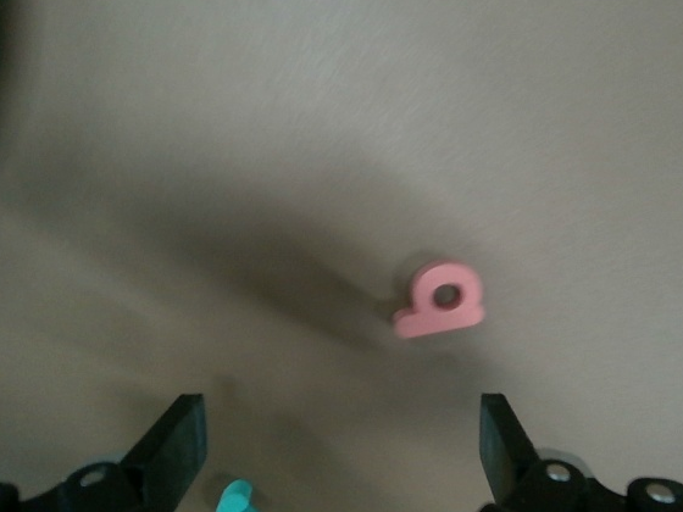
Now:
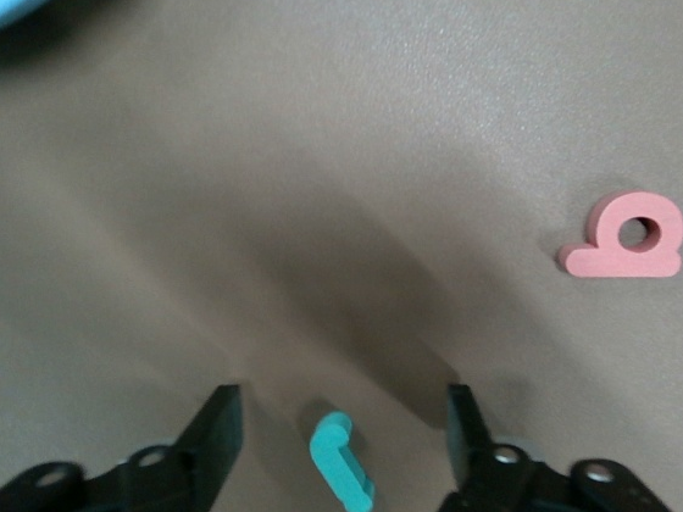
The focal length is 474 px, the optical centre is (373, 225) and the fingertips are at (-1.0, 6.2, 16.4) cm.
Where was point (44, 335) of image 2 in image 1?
out of view
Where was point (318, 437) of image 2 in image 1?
[222, 505]
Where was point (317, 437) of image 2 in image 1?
[221, 505]
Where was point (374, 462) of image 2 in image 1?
out of view
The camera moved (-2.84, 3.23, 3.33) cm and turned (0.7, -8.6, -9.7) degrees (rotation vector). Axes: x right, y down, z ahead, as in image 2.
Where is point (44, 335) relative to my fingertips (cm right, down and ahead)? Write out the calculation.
In image 1: out of view, so can't triangulate
Depth by eye ≈ 15.9 cm
Right of the camera ≈ -11.2 cm
Down from the camera ≈ 3.7 cm
From the fingertips = (right, down, depth) − fingertips = (-11.2, 3.7, 15.9) − (-1.0, 6.2, 16.4) = (-10.2, -2.5, -0.5) cm
Is that point where the fingertips would close? no
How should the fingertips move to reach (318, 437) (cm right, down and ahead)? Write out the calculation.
In image 1: (222, 505)
Lens distortion: small
Without the rotation = (222, 505) rotated by (-0.7, 8.6, 9.7) degrees = (253, 478)
Shift in x = 253 − 318 = -65 px
Pixels from centre = 253 − 373 = -120 px
Depth = (focal length × move right − pixels from centre × move ahead) / shift = (474 × (-2.84) − (-120) × 3.33) / (-65) = (-1346.16 − (-399.6)) / (-65) = -946.56 / (-65) = 14.6 cm
Right of the camera = (x − centre x) × depth / focal length = (318 − 373) × 14.6 / 474 = -1.7 cm
Down from the camera = (y − centre y) × depth / focal length = (437 − 225) × 14.6 / 474 = 6.5 cm
From the fingertips = (right, down, depth) − fingertips = (-1.7, 6.5, 14.6) − (-1.0, 6.2, 16.4) = (-0.7, 0.3, -1.8) cm
Is that point where the fingertips would close? yes
